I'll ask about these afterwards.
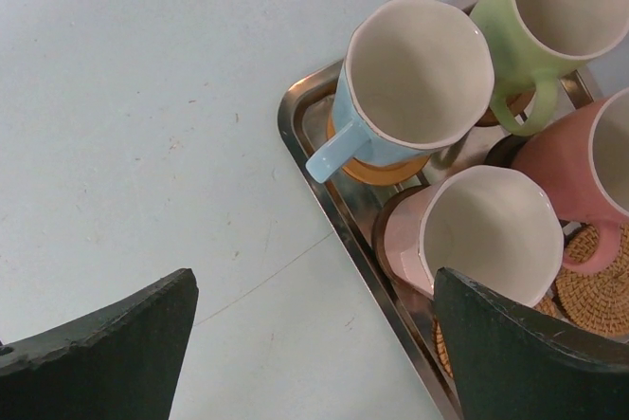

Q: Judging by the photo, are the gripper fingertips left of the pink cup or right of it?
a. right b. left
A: b.
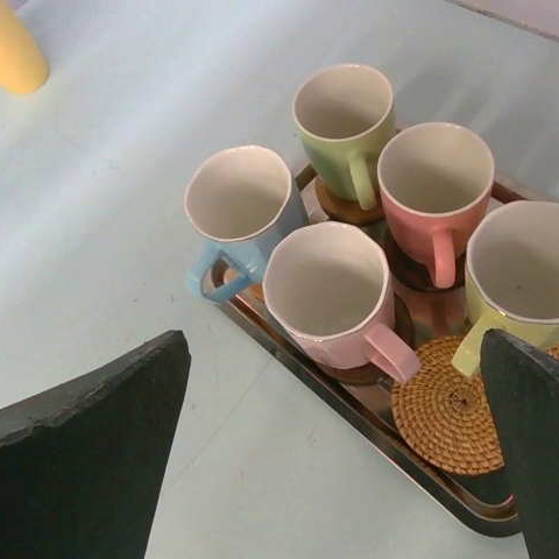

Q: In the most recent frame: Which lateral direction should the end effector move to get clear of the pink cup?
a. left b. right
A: a.
